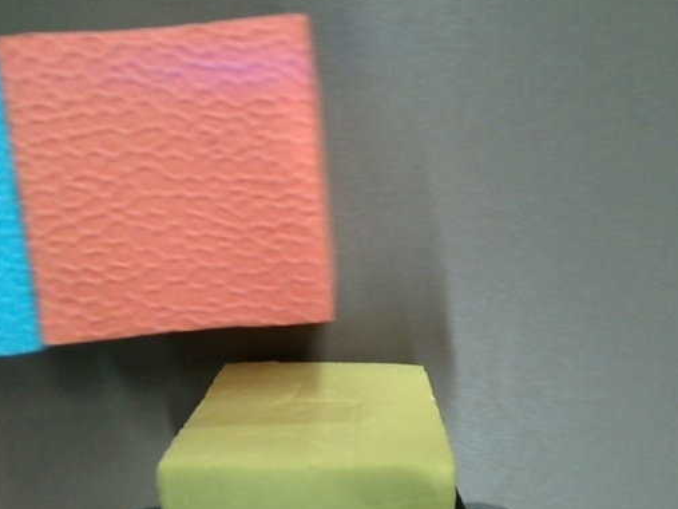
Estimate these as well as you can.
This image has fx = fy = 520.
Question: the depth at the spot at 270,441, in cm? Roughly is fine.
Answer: 11

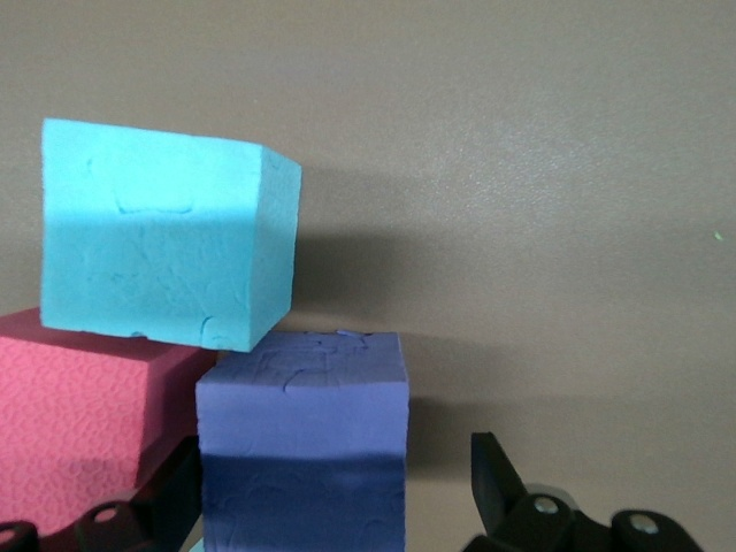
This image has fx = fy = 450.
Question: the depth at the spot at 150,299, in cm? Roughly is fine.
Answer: 12

